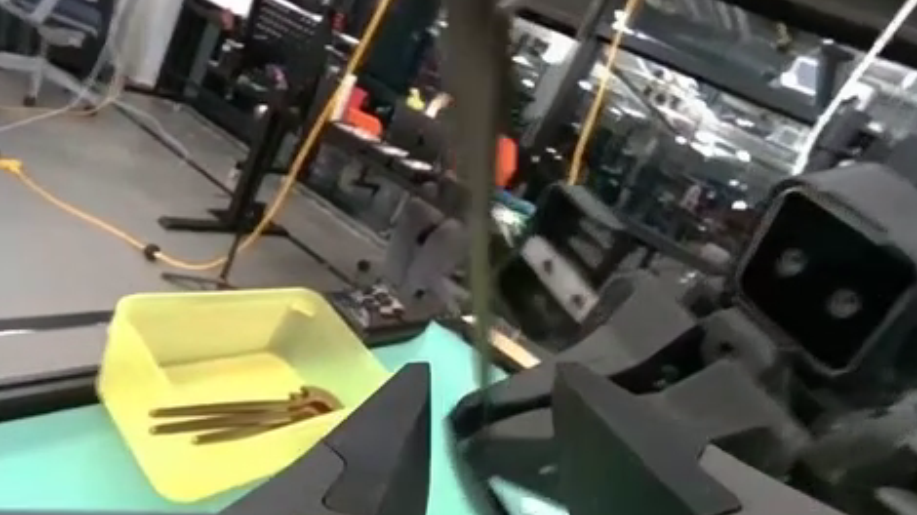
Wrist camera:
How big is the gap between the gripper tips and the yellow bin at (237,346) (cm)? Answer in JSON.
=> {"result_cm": 44}
